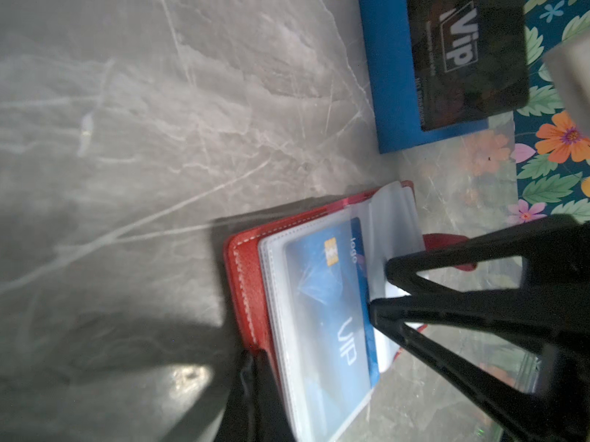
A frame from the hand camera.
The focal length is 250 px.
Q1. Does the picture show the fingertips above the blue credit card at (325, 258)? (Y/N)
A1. N

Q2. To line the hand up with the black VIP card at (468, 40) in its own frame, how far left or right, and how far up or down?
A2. 11.3 cm right, 11.0 cm up

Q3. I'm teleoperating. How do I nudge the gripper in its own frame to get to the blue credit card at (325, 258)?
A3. 2.9 cm right, 2.5 cm up, 2.8 cm forward

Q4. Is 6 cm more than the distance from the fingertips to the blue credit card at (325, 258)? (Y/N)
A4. Y

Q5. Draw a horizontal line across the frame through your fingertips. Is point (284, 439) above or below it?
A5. below

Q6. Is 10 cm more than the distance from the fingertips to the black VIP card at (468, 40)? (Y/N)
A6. N

